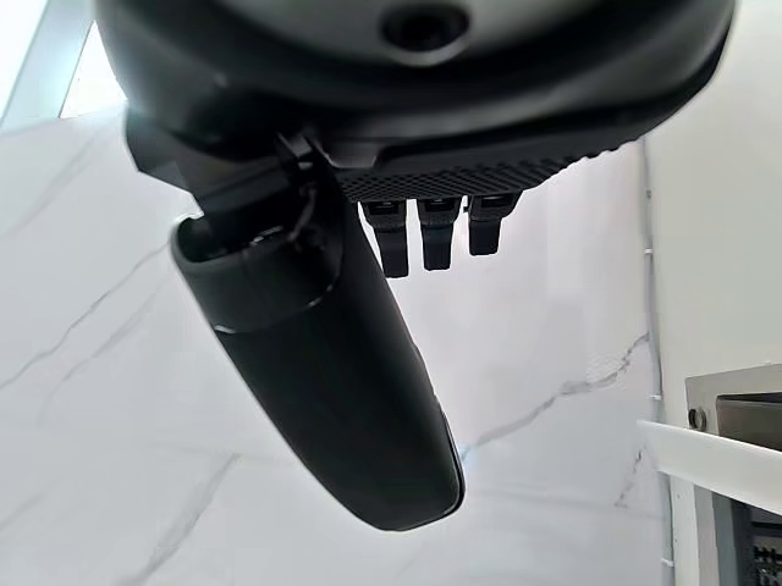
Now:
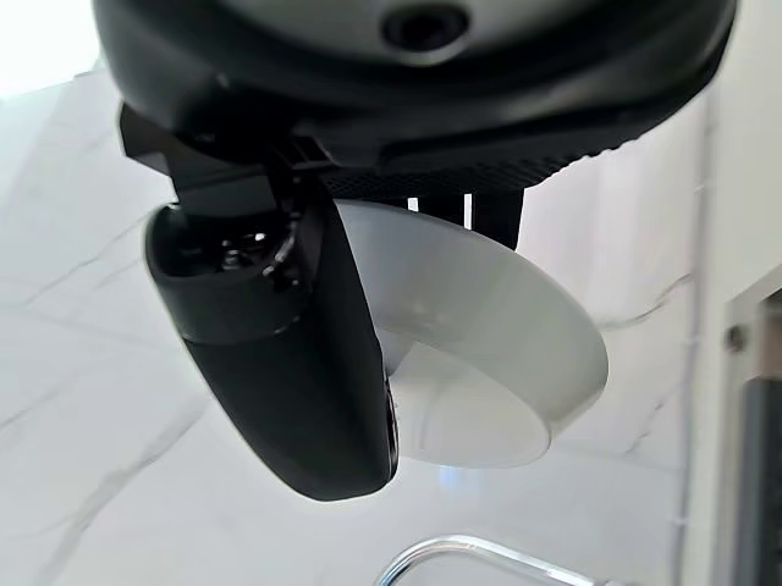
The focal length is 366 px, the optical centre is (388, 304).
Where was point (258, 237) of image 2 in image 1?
moved
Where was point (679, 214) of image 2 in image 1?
[632, 275]
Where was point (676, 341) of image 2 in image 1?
[644, 397]
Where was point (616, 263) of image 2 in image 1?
[583, 325]
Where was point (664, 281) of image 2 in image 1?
[626, 340]
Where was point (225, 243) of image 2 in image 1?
on the gripper
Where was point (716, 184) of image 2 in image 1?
[661, 246]
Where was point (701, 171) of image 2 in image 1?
[647, 233]
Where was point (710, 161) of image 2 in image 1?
[653, 223]
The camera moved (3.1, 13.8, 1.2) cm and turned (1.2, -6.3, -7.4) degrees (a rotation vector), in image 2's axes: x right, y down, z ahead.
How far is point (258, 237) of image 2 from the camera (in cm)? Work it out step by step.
Same point in image 1: it moved, so can't triangulate
Estimated depth ~ 5.8 cm
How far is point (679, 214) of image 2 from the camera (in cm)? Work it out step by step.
Same point in image 1: (632, 275)
Lens distortion: small
Corrected for the turn = (632, 275) rotated by (-1.2, 6.3, 7.4) degrees = (696, 318)
Shift in y = 318 - 214 = 104 px
Pixels from centre = 318 - 304 = 14 px
Depth = (focal length * move down - pixels from centre * move ahead) / shift = (366 * 13.8 - 14 * 1.2) / 104 = (5050.8 - 16.8) / 104 = 5034 / 104 = 48.4 cm
